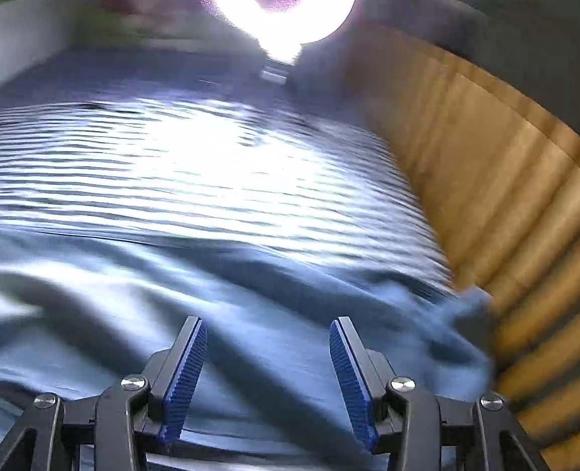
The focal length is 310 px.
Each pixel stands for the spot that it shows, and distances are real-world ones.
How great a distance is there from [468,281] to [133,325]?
425 mm

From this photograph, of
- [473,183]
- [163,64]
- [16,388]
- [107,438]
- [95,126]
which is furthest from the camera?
[163,64]

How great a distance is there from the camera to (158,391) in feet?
0.227

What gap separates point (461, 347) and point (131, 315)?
0.344m

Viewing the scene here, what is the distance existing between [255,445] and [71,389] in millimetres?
165

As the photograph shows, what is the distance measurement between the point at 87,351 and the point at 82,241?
0.519 ft

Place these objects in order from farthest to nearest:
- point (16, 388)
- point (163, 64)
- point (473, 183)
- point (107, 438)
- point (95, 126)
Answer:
1. point (163, 64)
2. point (95, 126)
3. point (473, 183)
4. point (16, 388)
5. point (107, 438)

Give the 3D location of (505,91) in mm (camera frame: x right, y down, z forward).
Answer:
(314, -205, 332)

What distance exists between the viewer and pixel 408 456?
50 millimetres

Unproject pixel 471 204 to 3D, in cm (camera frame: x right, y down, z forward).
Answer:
(27.6, -4.8, 41.3)

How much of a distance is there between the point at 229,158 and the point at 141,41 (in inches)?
43.56

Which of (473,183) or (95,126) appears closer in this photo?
(473,183)

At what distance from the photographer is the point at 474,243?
39.5 centimetres

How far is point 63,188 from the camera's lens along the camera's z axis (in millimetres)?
425

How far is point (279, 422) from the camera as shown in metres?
0.218

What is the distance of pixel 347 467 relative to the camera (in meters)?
0.206

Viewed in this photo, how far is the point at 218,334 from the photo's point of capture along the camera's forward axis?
272mm

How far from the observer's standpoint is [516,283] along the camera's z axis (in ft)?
0.994

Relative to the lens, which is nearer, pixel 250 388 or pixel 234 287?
pixel 250 388

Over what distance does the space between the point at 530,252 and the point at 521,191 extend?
80 millimetres

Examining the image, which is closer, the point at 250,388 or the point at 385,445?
the point at 385,445

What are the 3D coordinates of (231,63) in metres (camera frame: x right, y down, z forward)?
(-0.226, -0.712, 1.129)

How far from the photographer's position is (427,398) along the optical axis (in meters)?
0.068
